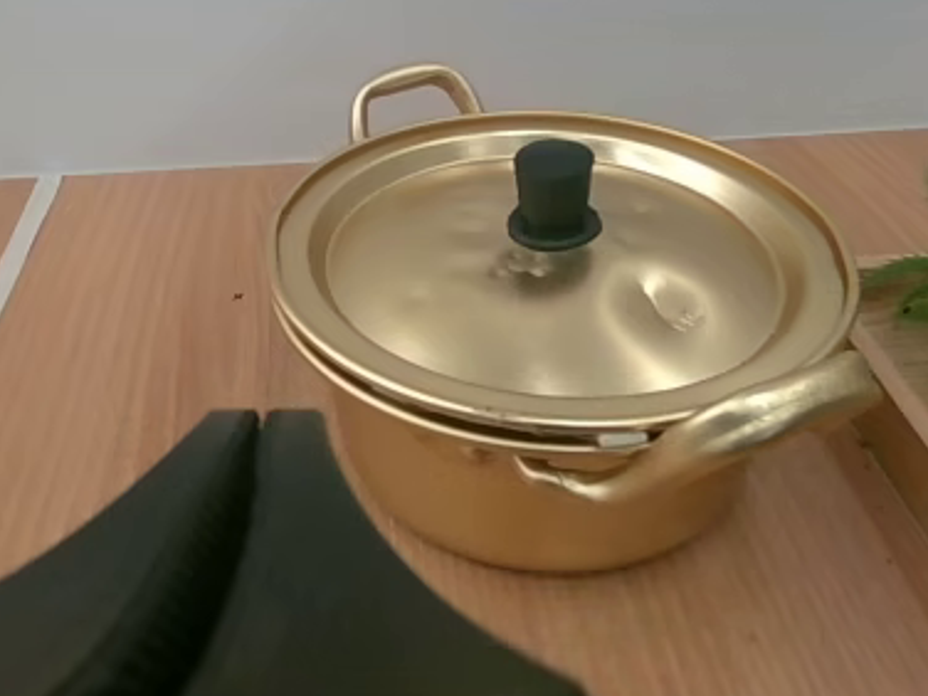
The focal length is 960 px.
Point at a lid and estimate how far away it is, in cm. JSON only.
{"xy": [445, 265], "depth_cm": 27.6}
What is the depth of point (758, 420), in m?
0.198
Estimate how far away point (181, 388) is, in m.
0.348
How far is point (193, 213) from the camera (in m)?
0.458
